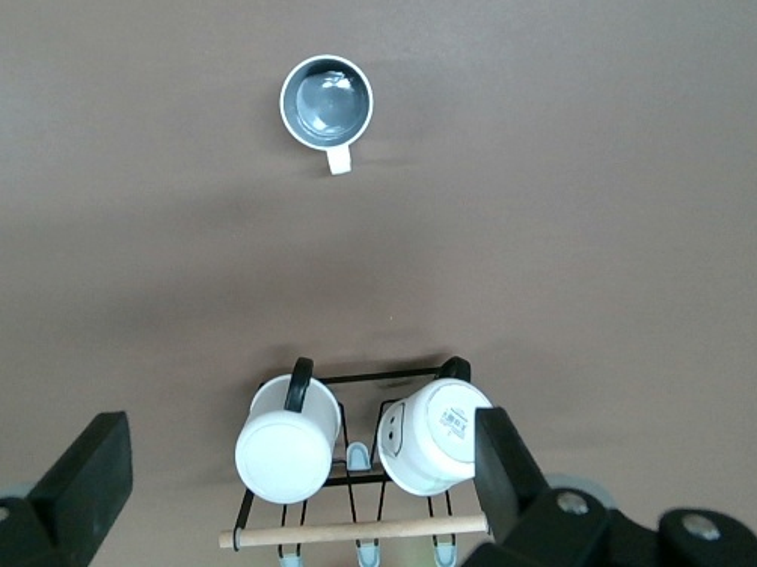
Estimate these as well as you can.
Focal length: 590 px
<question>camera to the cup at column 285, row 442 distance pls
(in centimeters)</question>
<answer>52.2 centimeters</answer>
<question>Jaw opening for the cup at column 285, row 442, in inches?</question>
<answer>3.2 inches</answer>
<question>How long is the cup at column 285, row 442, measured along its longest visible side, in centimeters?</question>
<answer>12.4 centimeters</answer>
